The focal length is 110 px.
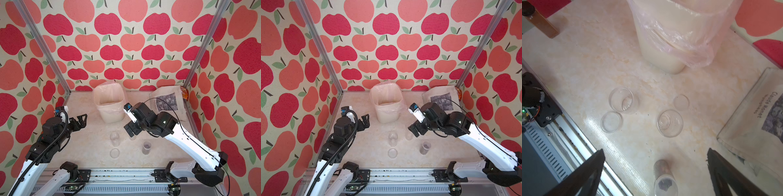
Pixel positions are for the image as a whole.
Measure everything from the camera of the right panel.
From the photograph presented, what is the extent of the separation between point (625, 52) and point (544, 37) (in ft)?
1.083

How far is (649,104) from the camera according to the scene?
404 mm

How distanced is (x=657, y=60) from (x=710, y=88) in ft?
0.760

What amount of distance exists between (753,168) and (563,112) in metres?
0.676

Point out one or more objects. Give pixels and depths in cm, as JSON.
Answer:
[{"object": "moldy dried flower tea", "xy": [664, 184], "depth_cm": 25.7}]

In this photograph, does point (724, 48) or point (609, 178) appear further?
point (724, 48)

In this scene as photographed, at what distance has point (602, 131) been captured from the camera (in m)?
0.383

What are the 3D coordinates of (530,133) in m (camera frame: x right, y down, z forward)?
(-0.405, 0.110, 0.377)

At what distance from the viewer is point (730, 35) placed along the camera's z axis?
469 mm

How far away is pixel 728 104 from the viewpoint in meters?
0.409

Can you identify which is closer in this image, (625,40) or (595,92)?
(595,92)

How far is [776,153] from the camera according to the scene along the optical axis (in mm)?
298

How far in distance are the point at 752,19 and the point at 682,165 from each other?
0.614 meters

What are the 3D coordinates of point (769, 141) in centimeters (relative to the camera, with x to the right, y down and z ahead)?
(34.1, 11.9, 31.4)

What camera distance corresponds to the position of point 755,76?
43.5 cm

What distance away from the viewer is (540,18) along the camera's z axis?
0.379 metres

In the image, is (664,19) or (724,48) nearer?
(664,19)

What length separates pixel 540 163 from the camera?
1.186 feet
